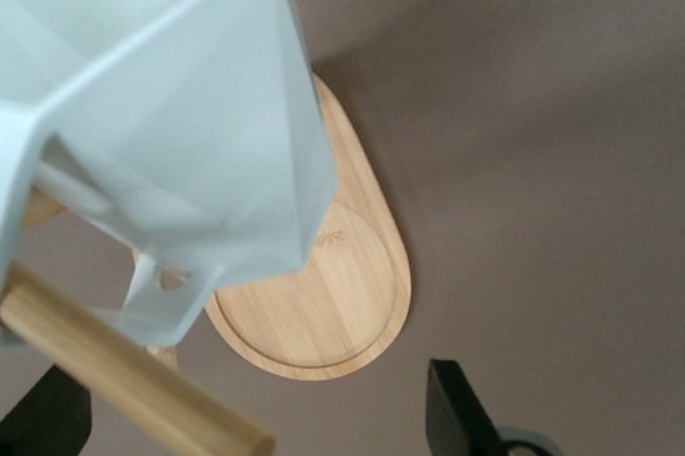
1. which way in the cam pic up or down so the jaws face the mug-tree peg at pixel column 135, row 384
up
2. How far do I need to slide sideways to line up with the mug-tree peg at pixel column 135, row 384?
left 1.3cm
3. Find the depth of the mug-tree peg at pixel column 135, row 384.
approx. 8.6cm
